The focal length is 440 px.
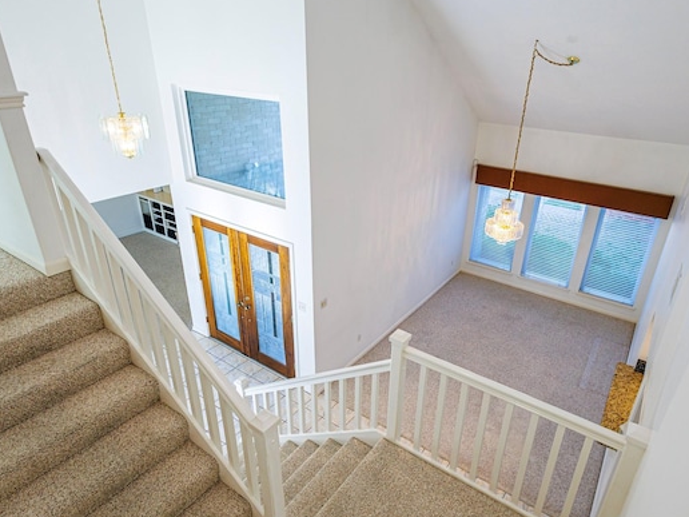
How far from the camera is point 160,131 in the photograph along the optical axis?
535 cm

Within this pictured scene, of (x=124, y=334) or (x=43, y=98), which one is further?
(x=43, y=98)

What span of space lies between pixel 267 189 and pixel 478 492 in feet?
11.3

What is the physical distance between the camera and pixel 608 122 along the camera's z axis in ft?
17.9

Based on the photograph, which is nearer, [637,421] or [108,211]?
[637,421]

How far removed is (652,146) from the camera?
5.65 metres

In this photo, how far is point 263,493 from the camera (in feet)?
7.34

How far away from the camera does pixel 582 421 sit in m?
2.23

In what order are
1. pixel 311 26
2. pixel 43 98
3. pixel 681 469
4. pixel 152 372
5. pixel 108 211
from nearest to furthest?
pixel 681 469
pixel 152 372
pixel 311 26
pixel 43 98
pixel 108 211

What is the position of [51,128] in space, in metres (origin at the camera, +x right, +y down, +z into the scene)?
(-2.83, -1.26, 4.54)

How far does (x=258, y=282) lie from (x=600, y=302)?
208 inches

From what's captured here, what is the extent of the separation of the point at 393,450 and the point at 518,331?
393cm

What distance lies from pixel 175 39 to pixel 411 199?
3.16 m

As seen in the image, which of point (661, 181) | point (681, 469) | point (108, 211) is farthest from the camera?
point (108, 211)

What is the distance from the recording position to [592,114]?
17.6 feet

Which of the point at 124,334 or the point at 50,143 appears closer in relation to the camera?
the point at 124,334

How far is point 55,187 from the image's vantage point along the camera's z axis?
2530mm

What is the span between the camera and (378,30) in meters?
4.27

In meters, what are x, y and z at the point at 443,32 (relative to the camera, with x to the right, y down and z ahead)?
(1.10, -2.49, 4.83)

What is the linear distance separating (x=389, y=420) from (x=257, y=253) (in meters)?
2.72

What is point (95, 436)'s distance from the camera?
2.26m

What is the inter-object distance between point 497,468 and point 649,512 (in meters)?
1.15

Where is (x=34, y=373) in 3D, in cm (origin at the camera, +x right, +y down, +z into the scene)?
(-150, 56, 228)
